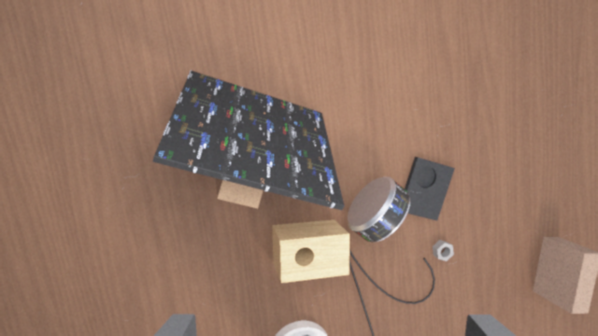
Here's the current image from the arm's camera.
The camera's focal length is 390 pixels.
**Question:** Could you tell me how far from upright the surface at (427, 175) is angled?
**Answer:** 90°

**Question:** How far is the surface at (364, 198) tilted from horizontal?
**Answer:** 90°

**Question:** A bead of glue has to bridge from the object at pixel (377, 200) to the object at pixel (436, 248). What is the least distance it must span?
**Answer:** 12 cm

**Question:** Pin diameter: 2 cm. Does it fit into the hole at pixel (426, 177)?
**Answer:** yes

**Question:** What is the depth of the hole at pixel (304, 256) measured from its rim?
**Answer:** 4 cm

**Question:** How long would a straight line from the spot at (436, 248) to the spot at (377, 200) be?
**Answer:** 16 cm

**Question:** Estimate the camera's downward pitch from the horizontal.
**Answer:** 74°

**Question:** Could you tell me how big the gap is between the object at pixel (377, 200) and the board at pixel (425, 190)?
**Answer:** 3 cm

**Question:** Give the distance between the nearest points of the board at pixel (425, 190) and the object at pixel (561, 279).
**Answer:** 20 cm

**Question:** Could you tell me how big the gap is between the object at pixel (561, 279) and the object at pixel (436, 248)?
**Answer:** 17 cm

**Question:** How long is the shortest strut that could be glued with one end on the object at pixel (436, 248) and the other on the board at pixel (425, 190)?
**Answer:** 4 cm

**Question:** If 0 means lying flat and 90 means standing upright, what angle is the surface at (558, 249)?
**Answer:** 90°

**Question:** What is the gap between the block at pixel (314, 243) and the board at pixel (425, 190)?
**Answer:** 10 cm

